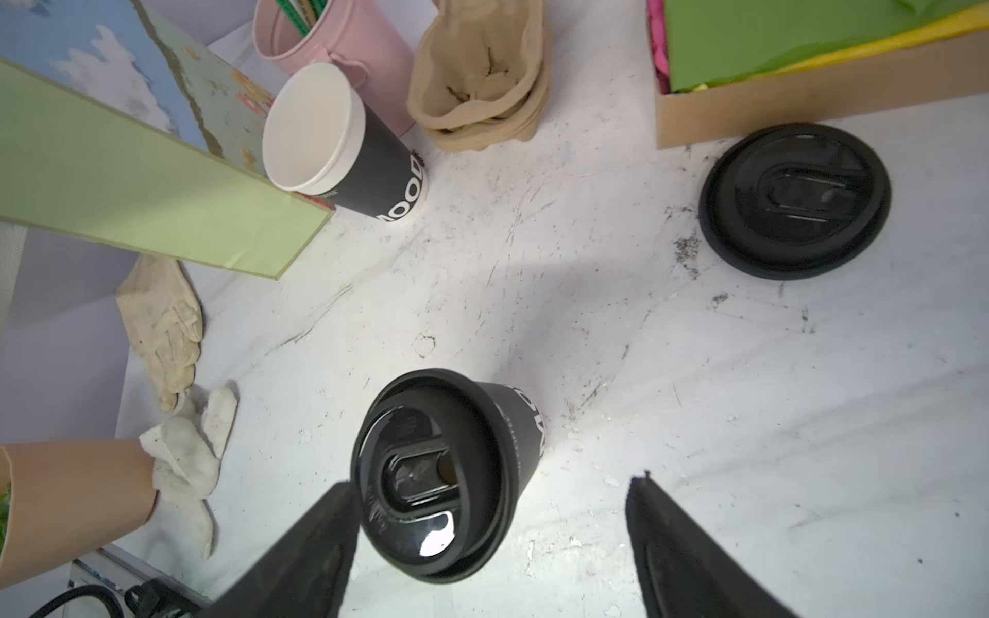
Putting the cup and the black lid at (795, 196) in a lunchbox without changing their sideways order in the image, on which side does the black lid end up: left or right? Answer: right
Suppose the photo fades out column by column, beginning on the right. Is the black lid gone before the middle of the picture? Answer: yes
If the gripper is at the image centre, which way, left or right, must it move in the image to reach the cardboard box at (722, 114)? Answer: right
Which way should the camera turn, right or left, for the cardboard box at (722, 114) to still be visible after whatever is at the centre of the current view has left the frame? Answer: right
